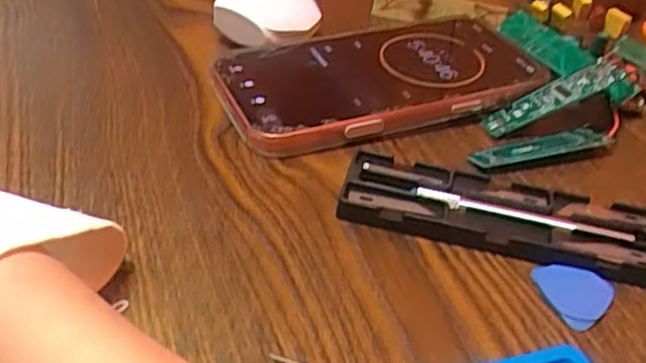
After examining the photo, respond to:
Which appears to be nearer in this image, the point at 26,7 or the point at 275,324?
the point at 275,324

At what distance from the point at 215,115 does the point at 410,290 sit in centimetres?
13.5

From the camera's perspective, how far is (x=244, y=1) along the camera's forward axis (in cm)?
39.0

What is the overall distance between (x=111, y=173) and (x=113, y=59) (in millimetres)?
93

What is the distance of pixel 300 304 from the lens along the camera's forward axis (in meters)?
0.24

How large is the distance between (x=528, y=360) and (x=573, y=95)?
15.9 cm

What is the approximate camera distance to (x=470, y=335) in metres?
0.24

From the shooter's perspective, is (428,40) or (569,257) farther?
(428,40)

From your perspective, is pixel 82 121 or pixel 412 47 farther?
pixel 412 47

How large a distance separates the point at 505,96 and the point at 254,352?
194mm

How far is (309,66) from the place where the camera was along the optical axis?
13.86 inches

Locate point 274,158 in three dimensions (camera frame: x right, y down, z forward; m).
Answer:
(-0.022, -0.010, 0.306)

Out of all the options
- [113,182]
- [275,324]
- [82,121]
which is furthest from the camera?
[82,121]

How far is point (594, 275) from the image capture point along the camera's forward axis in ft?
0.85

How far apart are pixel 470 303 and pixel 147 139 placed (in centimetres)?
15.5

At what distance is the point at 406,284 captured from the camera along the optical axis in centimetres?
25.0

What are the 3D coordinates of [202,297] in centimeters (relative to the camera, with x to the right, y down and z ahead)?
(-4.2, 4.0, 23.9)

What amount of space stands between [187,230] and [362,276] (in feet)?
0.23

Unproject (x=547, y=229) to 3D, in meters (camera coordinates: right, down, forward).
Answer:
(0.089, 0.019, 0.273)

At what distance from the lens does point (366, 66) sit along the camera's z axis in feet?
1.18

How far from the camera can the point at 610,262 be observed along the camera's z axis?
26.2 centimetres

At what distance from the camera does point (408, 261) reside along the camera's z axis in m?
0.26

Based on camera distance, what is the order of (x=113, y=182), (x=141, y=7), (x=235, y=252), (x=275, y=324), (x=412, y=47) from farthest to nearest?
(x=141, y=7)
(x=412, y=47)
(x=113, y=182)
(x=235, y=252)
(x=275, y=324)
